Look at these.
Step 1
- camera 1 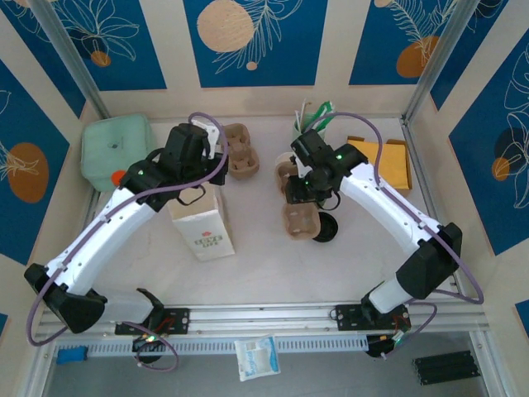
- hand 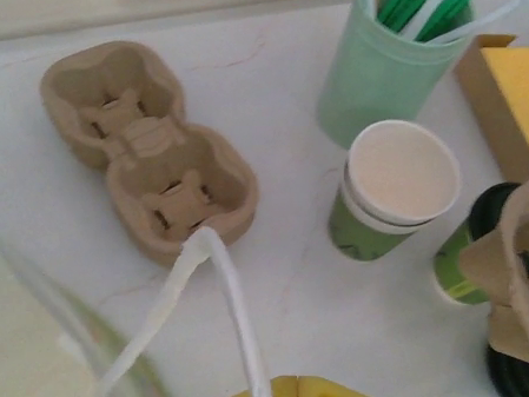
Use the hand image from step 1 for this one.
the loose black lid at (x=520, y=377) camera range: 360 millimetres
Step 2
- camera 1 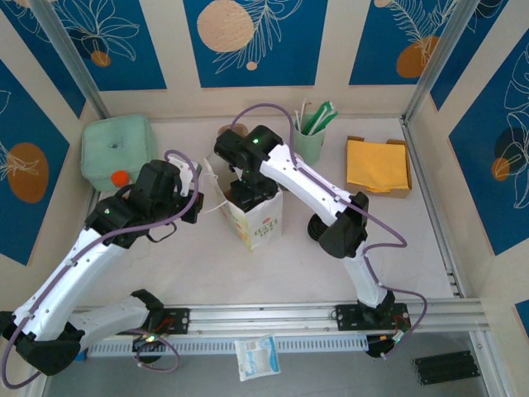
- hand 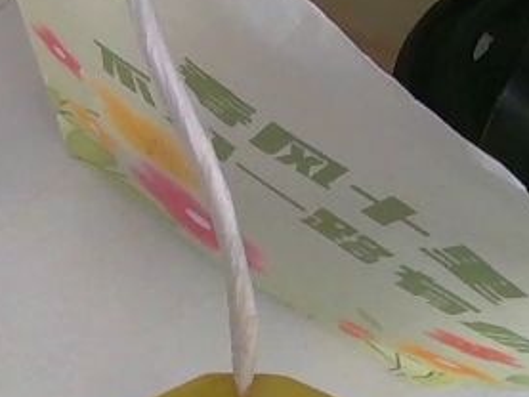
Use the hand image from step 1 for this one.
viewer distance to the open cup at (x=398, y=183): 350 millimetres
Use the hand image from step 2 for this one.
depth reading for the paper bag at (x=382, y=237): 182 millimetres
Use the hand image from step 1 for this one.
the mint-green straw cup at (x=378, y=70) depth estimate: 406 millimetres
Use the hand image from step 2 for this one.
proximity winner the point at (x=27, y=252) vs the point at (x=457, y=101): The point at (x=457, y=101)
